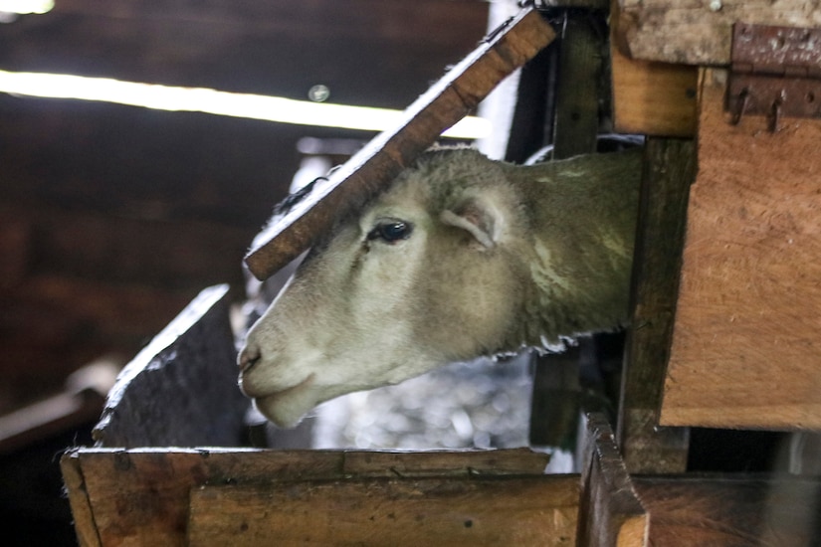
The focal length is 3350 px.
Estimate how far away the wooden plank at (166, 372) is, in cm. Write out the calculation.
Edge pixels: (212, 286), (212, 447)
Physical span ≈ 12.8 cm
Apparent span = 447 - 286 = 161 px
Distance = focal length × physical span / apparent span = 3350 × 12.8 / 161 = 266.3 cm
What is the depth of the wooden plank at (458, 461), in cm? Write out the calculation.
Edge pixels: (343, 464), (548, 461)
Physical span ≈ 15.0 cm
Apparent span = √((548 - 343)² + (464 - 461)²) = 205 px
Distance = focal length × physical span / apparent span = 3350 × 15.0 / 205 = 245.1 cm
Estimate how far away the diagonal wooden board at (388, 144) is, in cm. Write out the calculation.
Edge pixels: (247, 271), (544, 18)
Physical span ≈ 29.1 cm
Apparent span = √((544 - 247)² + (271 - 18)²) = 390 px
Distance = focal length × physical span / apparent span = 3350 × 29.1 / 390 = 250.0 cm
